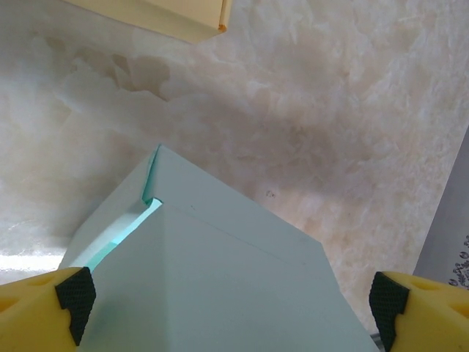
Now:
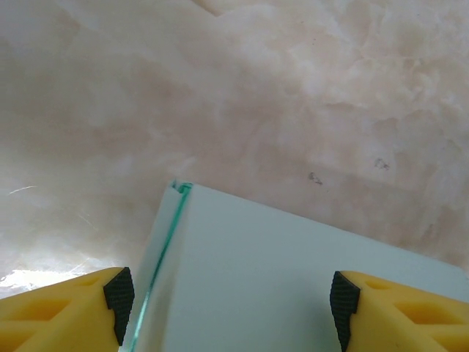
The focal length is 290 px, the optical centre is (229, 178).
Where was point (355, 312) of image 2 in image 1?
on the gripper
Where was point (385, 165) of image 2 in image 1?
[272, 194]
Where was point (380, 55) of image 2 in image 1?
[275, 124]
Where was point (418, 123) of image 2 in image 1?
[296, 167]
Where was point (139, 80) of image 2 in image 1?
[111, 146]
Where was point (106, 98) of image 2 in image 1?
[87, 159]
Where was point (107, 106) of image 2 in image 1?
[87, 165]
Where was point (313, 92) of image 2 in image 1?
[228, 149]
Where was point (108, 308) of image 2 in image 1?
on the gripper
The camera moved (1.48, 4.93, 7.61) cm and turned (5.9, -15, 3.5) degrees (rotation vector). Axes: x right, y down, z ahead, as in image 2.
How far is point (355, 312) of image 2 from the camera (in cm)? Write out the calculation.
In image 1: it moves with the camera, so can't triangulate
Depth: about 7.8 cm
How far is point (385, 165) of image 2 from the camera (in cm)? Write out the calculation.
In image 1: (272, 194)
Lens distortion: small
Corrected for the turn = (272, 194) rotated by (-5.9, 15, -3.5) degrees = (358, 221)
Shift in y = 221 - 165 = 56 px
Pixels from centre = 221 - 178 = 43 px
Depth = (focal length * move down - pixels from centre * move ahead) / shift = (290 * 4.93 - 43 * 7.61) / 56 = (1429.7 - 327.23) / 56 = 1102.47 / 56 = 19.7 cm
